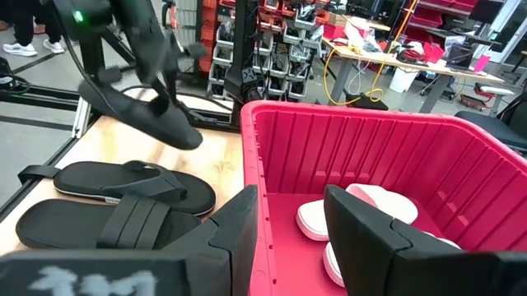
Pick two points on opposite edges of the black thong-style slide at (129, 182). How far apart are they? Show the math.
Physical size: about 34.5 cm
Edge pixels: (26, 168), (215, 194)
Apparent size = sqrt((215 - 26)^2 + (194 - 168)^2) = 191 px
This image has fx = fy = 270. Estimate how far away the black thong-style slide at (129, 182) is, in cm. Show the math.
Depth = focal length * physical size / apparent size = 270 * 34.5 / 191 = 48.8 cm
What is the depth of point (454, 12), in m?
3.41
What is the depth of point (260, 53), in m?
2.13
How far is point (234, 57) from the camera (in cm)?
61.4
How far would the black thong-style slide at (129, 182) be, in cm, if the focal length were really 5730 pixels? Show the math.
Depth = focal length * physical size / apparent size = 5730 * 34.5 / 191 = 1035.0 cm
